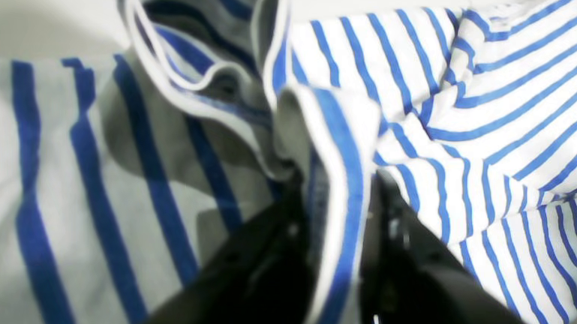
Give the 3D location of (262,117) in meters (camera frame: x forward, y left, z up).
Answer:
(0.124, 0.007, 0.013)

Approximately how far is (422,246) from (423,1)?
0.679ft

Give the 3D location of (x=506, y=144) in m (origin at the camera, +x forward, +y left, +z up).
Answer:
(0.210, -0.118, 0.010)

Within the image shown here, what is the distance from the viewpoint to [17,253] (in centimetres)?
14.3

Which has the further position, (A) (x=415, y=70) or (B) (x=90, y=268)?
(A) (x=415, y=70)

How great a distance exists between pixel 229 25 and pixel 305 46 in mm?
70

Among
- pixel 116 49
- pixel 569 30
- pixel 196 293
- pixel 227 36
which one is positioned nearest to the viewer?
pixel 196 293

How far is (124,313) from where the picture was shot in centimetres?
14.6

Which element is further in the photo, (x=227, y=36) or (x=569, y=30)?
(x=569, y=30)

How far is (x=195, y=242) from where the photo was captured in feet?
0.514

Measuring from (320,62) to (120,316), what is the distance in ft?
0.434

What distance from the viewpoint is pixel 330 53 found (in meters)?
0.194

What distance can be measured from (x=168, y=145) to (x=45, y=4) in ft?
0.234

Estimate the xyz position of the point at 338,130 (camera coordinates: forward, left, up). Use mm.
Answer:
(94, -12, 7)

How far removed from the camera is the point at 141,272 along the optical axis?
0.151 m

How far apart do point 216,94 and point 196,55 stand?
1.4 cm

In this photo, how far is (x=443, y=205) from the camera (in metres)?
0.184

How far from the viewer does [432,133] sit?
19.4 centimetres

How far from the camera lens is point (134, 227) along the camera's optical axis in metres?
0.155

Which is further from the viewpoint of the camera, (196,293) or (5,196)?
(5,196)

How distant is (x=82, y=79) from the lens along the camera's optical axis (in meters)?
0.167

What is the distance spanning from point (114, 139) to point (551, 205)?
0.767 feet

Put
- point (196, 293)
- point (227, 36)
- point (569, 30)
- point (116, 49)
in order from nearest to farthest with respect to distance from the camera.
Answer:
point (196, 293) → point (227, 36) → point (116, 49) → point (569, 30)
